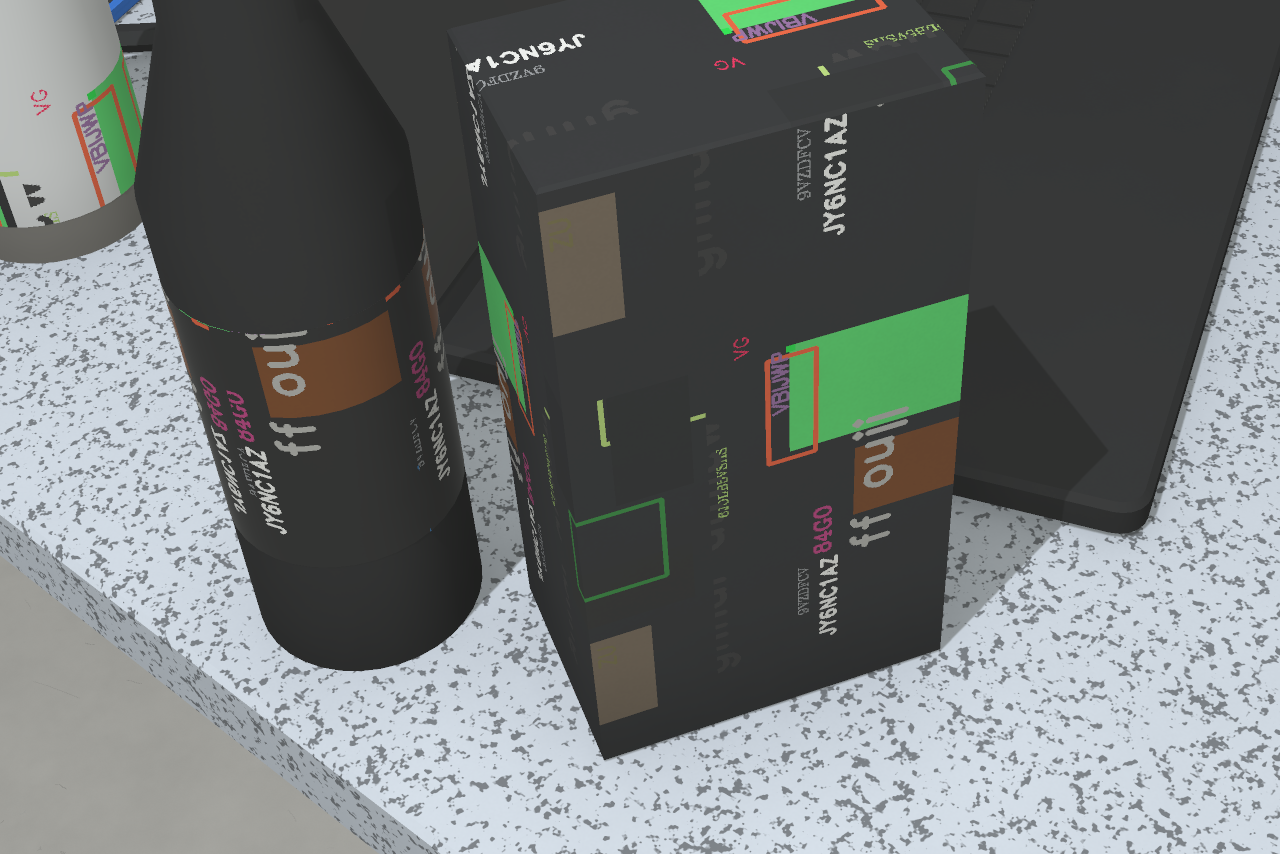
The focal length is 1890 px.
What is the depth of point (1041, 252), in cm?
57.4
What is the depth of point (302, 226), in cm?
39.1
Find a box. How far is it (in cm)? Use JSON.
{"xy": [725, 336], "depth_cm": 38.2}
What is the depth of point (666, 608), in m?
0.432
